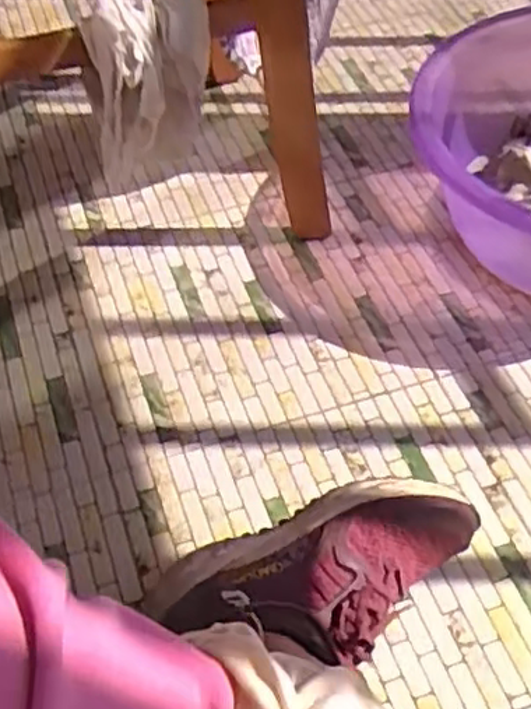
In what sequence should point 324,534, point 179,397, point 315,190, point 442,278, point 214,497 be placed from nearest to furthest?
point 324,534 → point 214,497 → point 179,397 → point 442,278 → point 315,190

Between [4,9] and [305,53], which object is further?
[4,9]

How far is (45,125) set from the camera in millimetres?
1120

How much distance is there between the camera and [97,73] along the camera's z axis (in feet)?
2.349

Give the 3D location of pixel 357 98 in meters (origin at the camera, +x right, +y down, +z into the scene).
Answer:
(0.117, -0.315, 1.110)

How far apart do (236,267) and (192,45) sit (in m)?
0.244

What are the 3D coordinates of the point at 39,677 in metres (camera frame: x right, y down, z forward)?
(-0.053, 0.076, 0.195)

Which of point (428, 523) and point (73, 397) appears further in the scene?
point (73, 397)

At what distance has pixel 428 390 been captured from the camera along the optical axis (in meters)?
0.765

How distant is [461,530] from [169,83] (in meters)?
0.445

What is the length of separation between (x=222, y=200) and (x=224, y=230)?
0.052 m

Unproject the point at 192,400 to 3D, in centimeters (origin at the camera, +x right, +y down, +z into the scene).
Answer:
(-6.6, 4.4, 77.5)

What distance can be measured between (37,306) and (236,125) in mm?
386

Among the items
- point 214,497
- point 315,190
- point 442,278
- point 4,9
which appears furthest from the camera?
point 4,9

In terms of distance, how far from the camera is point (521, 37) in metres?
1.052

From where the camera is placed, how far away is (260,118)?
3.624ft

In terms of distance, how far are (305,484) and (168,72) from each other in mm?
357

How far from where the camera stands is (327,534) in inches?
22.11

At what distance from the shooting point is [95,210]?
983 millimetres

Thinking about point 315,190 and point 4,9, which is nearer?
point 315,190

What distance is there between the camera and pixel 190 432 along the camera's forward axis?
74.7 cm

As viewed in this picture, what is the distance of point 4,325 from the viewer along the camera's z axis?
2.798ft

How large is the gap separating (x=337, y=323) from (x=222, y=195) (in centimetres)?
24.1
